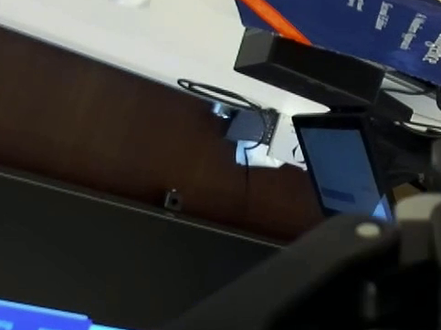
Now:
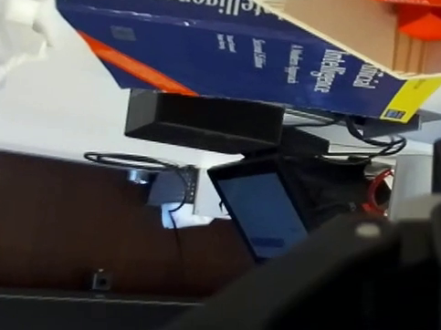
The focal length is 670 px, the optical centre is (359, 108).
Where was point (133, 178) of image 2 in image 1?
[217, 111]
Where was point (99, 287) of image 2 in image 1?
[170, 206]
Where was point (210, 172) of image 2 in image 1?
[294, 119]
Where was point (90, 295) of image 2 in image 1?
[162, 212]
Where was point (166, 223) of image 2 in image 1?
[239, 159]
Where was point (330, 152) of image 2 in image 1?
[411, 121]
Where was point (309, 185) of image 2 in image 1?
[384, 149]
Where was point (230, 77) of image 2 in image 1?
[347, 33]
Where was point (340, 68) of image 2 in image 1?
out of view
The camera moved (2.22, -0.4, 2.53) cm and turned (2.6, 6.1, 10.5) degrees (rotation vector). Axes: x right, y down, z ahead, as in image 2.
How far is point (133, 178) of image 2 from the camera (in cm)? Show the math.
Match in image 1: (217, 111)
Lens distortion: small
With the camera's turn undone = (217, 111) rotated by (-2.6, -6.1, -10.5) degrees = (146, 175)
Disparity in x = 146 - 133 = 13 px
Pixels from centre = 146 - 359 = -213 px
Depth = (focal length * move right - pixels from centre * move ahead) / disparity = (670 * 2.22 - (-213) * 2.53) / 13 = (1487.4 - (-538.89)) / 13 = 2026.29 / 13 = 155.9 cm
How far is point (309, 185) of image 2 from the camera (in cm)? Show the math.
Match in image 1: (384, 149)
Lens distortion: small
With the camera's turn undone = (384, 149) rotated by (-2.6, -6.1, -10.5) degrees = (323, 181)
Disparity in x = 323 - 309 = 14 px
Pixels from centre = 323 - 359 = -36 px
Depth = (focal length * move right - pixels from centre * move ahead) / disparity = (670 * 2.22 - (-36) * 2.53) / 14 = (1487.4 - (-91.08)) / 14 = 1578.48 / 14 = 112.7 cm
